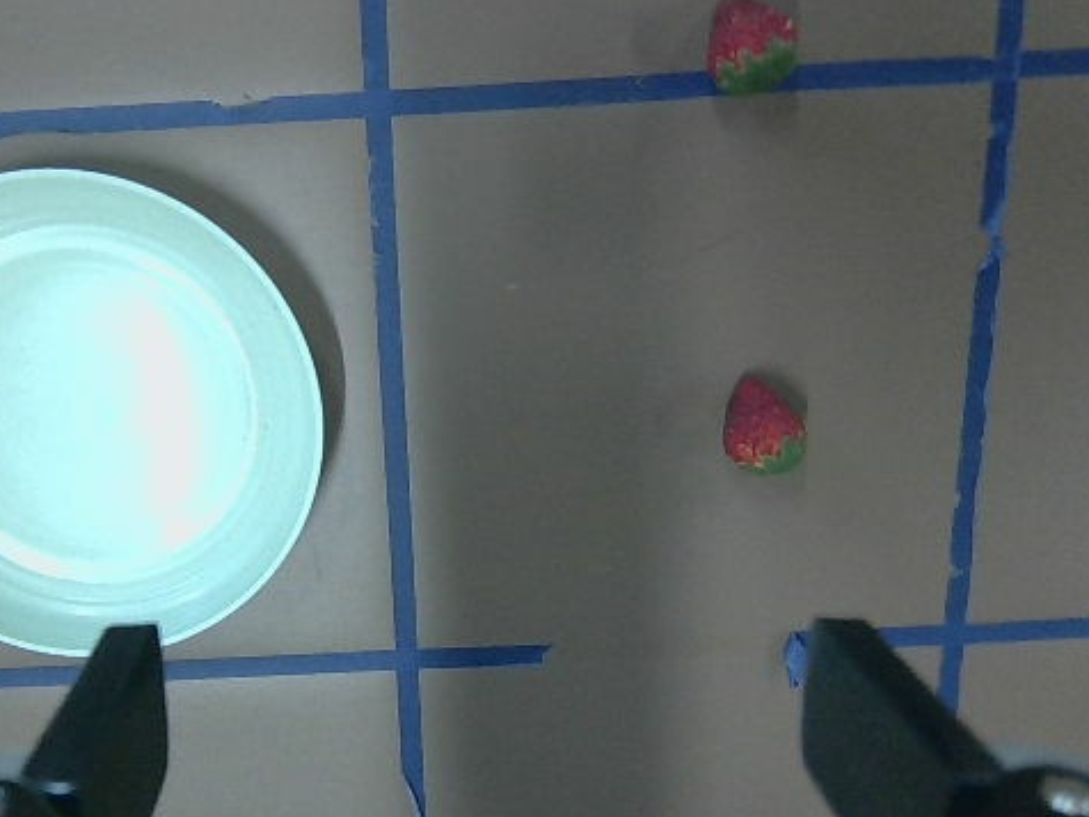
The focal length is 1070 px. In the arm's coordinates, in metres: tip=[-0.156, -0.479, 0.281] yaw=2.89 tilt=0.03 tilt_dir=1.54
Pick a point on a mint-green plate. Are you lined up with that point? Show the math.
Mint-green plate: at (74, 387)
Going straight down, the gripper lands at: (445, 330)
Offset right in the image ≈ -0.151 m
Offset up in the image ≈ -0.021 m
Image right, in the arm's axes = (cos(yaw), sin(yaw)) = (cos(2.89), sin(2.89)) = (-0.969, 0.249)
Image up, in the arm's axes = (-sin(yaw), cos(yaw)) = (-0.249, -0.969)
Move = offset right * image right + offset up * image up = -0.151 * (-0.969, 0.249) + (-0.021) * (-0.249, -0.969) = (0.152, -0.017) m
Target = tip + move = (-0.156, -0.479) + (0.152, -0.017) = (-0.004, -0.496) m
Distance to move = sqrt(0.152^2 + (-0.017)^2) = 0.153 m
Lined up (within 0.02 m)? 0.153 >= 0.02, so no
